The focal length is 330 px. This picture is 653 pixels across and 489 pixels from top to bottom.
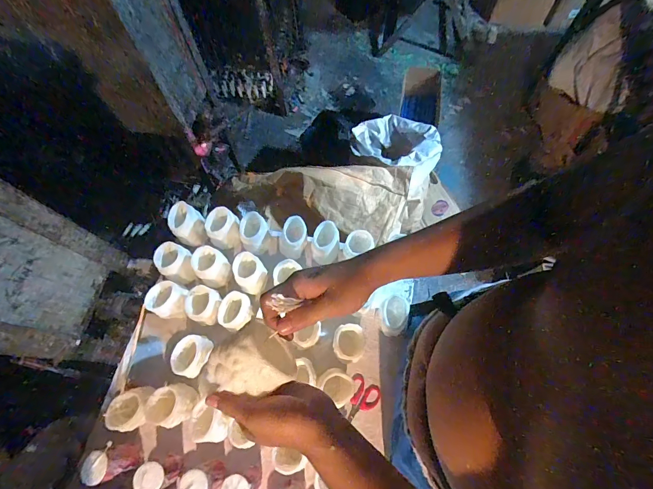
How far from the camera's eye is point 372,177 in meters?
0.96

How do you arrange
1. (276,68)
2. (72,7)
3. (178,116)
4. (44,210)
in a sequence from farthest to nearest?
(276,68), (178,116), (72,7), (44,210)

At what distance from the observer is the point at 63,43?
783mm

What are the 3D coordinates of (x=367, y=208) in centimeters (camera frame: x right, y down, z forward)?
(11.7, -10.1, 93.3)

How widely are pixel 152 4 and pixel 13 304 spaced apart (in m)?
0.70

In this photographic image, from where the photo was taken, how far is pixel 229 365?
1.160ft

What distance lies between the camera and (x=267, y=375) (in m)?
0.35

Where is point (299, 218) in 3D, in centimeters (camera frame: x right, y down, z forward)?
(-5.9, -5.7, 73.1)

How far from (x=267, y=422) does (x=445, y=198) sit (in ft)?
3.62

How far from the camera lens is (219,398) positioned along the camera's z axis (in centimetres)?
36.3

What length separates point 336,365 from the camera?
67.9 centimetres

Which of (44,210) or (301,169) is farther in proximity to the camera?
(301,169)

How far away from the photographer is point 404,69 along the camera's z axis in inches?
80.34

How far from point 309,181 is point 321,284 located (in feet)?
2.03

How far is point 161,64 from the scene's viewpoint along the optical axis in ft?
2.76

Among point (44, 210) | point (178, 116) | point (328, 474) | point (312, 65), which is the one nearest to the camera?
point (328, 474)

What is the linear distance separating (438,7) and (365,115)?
2.940 feet

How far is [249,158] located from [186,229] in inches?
36.29

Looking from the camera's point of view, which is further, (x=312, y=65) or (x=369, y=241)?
(x=312, y=65)

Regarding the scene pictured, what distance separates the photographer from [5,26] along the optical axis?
0.75 m

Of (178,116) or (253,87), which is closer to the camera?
(178,116)

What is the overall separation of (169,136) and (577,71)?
1917 millimetres

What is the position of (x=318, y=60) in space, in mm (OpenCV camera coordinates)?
(-48, -1042, 1852)
